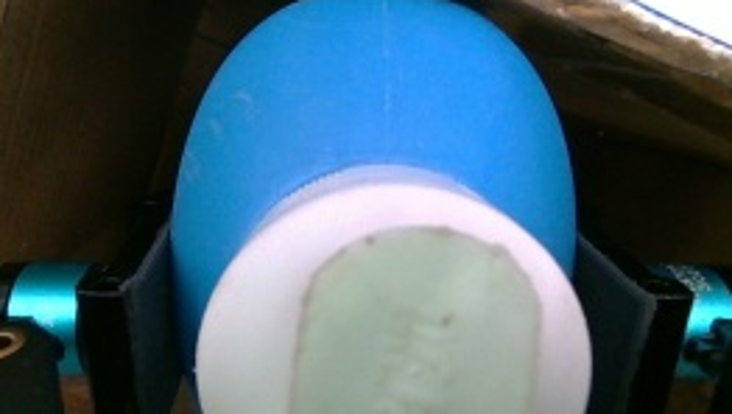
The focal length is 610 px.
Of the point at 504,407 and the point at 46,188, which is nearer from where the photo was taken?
the point at 504,407

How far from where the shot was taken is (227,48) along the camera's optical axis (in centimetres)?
22.8

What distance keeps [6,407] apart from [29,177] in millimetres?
79

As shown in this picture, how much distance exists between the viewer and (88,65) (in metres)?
0.137

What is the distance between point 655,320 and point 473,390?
3.2cm

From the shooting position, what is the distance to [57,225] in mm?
147

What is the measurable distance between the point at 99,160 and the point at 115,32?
38 millimetres

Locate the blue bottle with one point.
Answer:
(367, 177)

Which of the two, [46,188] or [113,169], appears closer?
[46,188]

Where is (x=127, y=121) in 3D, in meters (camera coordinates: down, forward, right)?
(-0.026, 0.180, -0.073)

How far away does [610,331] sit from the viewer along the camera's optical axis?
0.087m

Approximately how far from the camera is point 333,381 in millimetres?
60

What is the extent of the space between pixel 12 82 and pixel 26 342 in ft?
0.192

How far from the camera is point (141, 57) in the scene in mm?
174

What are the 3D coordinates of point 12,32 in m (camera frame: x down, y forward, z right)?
(-0.030, 0.098, -0.061)

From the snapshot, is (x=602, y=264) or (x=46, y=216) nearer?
(x=602, y=264)

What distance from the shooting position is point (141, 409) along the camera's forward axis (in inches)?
3.05

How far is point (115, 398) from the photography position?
7.6 cm
